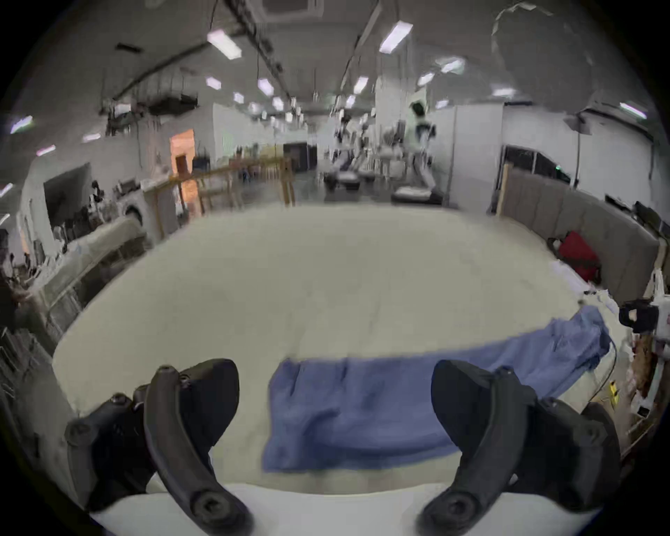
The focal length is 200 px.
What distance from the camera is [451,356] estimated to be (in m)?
0.26

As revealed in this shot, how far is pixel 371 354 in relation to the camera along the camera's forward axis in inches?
10.90

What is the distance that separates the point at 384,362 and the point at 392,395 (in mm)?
50

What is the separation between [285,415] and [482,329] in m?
0.36

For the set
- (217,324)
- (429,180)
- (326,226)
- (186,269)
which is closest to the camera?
(217,324)

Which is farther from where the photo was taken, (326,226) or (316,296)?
(326,226)

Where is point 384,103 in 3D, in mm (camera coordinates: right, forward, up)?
(1384, 4177, 4654)

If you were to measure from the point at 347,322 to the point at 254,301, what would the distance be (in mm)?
193

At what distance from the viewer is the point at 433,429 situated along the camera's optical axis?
166 millimetres

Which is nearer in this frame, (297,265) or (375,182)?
(297,265)

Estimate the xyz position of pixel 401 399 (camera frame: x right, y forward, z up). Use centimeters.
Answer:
(8.3, 20.7, -16.4)

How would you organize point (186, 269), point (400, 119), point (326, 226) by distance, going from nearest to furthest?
point (186, 269) < point (326, 226) < point (400, 119)

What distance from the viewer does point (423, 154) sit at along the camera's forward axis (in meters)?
2.03

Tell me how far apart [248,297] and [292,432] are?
0.29 m

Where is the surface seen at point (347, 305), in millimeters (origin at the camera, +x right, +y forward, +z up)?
(23, 375, -70)

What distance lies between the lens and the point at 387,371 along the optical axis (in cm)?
24.0

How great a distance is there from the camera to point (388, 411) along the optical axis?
195 millimetres

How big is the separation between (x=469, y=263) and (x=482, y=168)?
2.76m

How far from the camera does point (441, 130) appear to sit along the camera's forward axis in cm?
265.0

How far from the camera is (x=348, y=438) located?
16.9cm

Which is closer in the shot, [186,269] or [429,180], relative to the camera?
[186,269]

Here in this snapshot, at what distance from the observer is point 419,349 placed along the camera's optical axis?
278 mm

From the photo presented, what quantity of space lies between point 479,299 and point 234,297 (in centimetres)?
54.3
